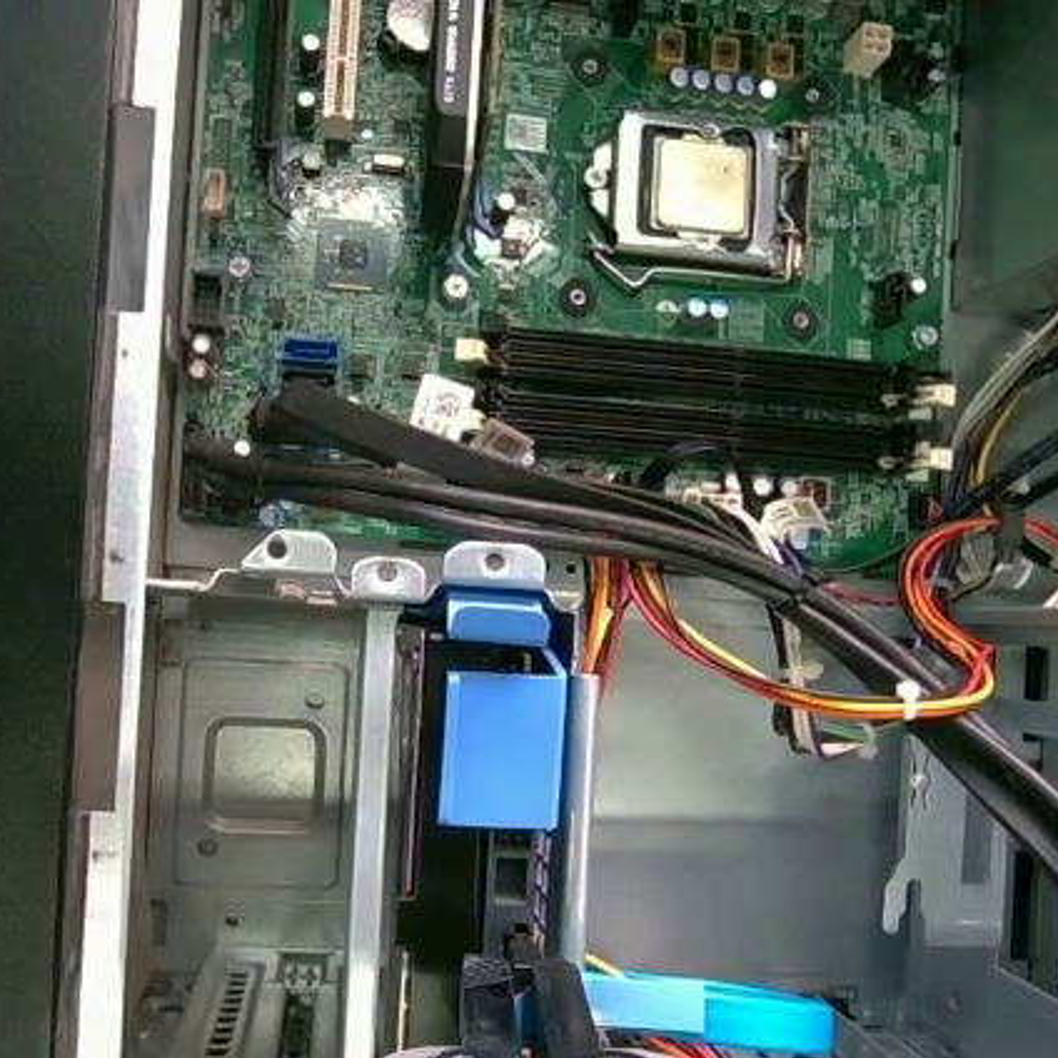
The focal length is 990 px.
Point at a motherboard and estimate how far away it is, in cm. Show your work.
Position in the image: (567, 235)
Edge pixels: (188, 272), (944, 282)
Apparent span = √((944 − 188)² + (282 − 272)²) = 756 px
Physical span ≈ 24.6 cm
Distance from the camera = focal length × physical span / apparent span = 990 × 24.6 / 756 = 32.2 cm
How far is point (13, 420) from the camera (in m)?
0.14
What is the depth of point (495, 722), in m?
0.17
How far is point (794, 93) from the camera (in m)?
0.32
